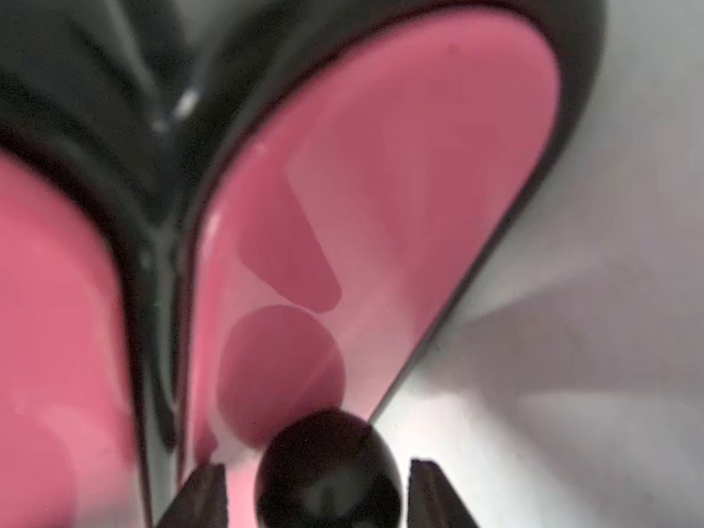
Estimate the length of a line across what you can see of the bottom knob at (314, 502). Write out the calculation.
True size ≈ 2.8 cm
Opposite edges: (256, 511), (401, 489)
Size in the image = √((401 − 256)² + (511 − 489)²) = 147 px
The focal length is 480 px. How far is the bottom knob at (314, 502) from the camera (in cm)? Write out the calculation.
Depth = focal length × true size ÷ size in the image = 480 × 2.8 ÷ 147 = 9.1 cm
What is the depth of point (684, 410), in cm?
6.6
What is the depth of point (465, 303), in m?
0.101
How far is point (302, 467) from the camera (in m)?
0.092
